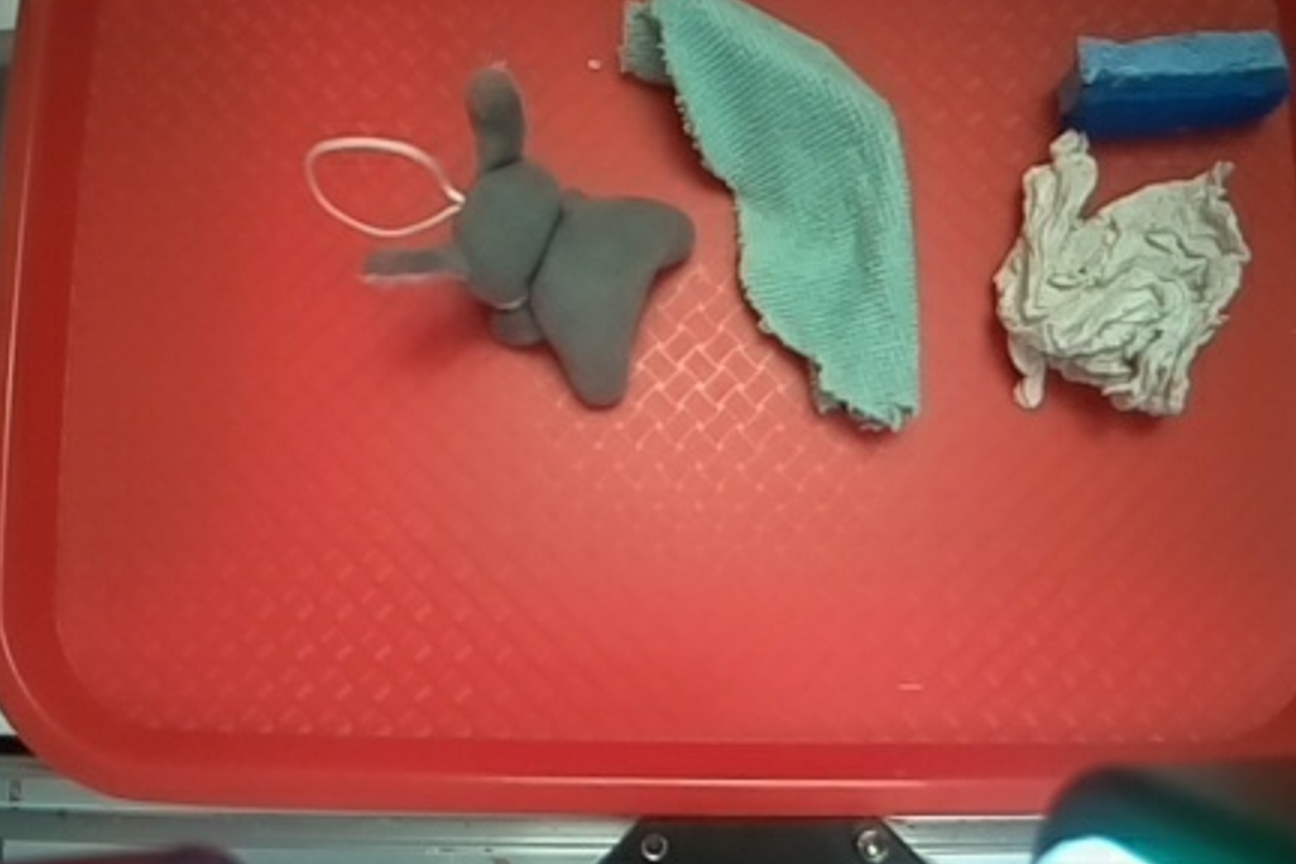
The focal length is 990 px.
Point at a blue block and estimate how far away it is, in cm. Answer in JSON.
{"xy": [1177, 79], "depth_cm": 27.7}
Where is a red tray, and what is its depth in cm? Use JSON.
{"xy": [304, 640], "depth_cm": 29.4}
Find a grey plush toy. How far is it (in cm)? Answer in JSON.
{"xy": [541, 253], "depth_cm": 26.7}
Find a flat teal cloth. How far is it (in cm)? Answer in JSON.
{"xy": [808, 181], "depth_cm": 28.1}
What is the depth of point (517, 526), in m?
0.29
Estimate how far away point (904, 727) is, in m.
0.29
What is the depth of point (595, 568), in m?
0.29
